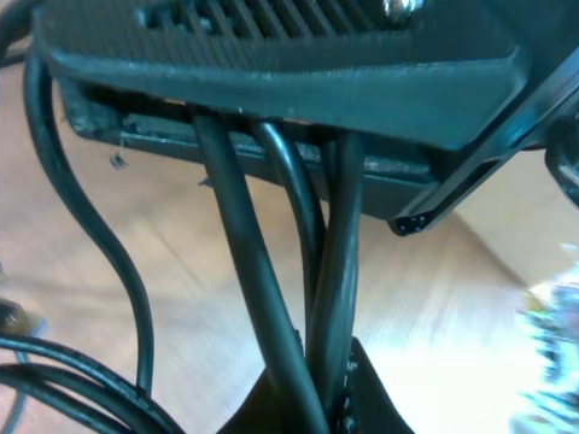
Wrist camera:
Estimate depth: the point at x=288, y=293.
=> Approximately 43.8 centimetres
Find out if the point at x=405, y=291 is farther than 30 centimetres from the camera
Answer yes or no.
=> Yes
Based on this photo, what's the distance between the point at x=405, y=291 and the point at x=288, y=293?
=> Approximately 19.1 centimetres
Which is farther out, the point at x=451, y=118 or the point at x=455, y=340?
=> The point at x=455, y=340
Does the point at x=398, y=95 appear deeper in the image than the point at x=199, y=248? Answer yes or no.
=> No
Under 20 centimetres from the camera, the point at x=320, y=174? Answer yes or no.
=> Yes
